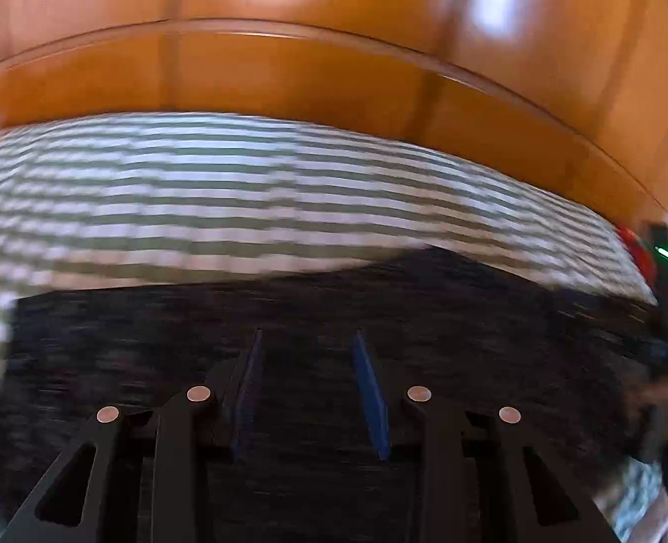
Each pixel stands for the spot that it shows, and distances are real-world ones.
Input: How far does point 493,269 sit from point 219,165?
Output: Approx. 28.7 cm.
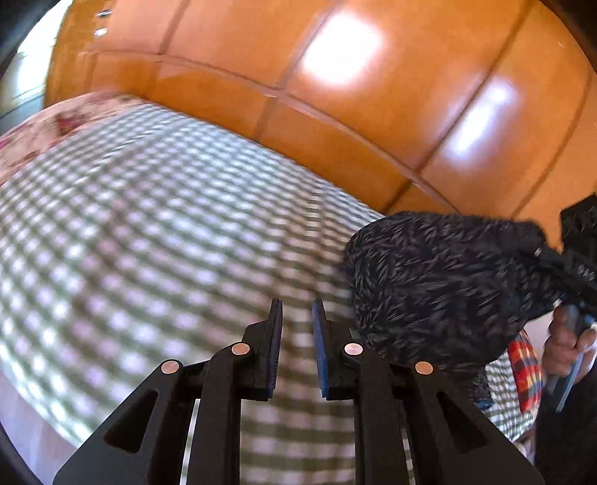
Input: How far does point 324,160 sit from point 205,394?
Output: Approx. 55.6 cm.
